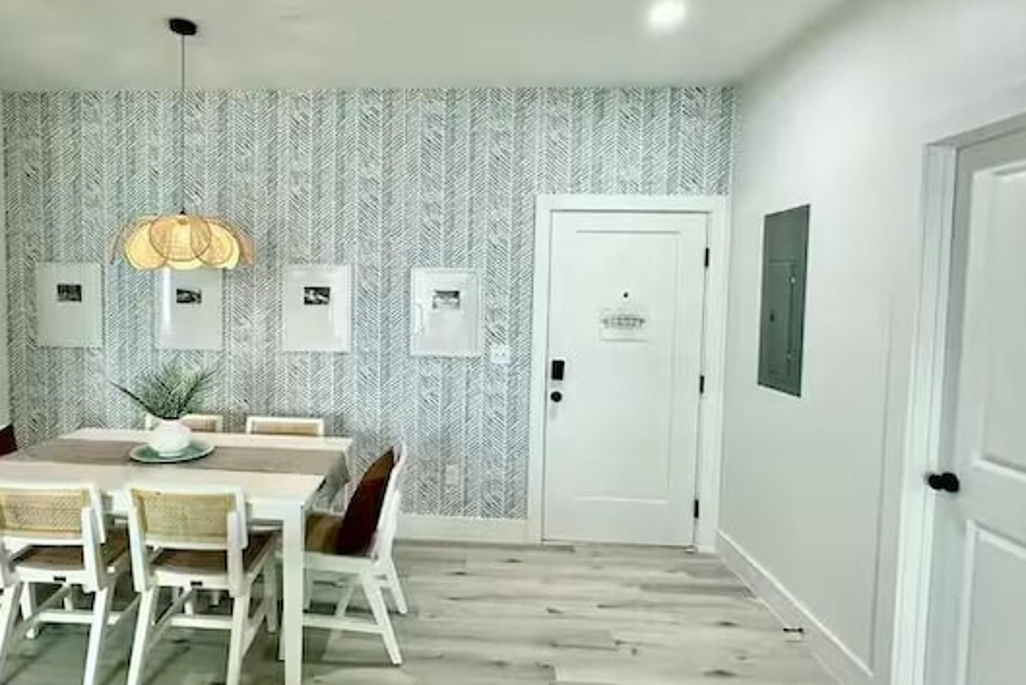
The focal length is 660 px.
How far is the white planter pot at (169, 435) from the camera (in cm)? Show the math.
Edges: (147, 438), (192, 438)
Actual size: about 19.7 cm
Size in pixels = 192 - 147 = 45 px
Distance = focal length * actual size / size in pixels = 660 * 19.7 / 45 = 288.9 cm
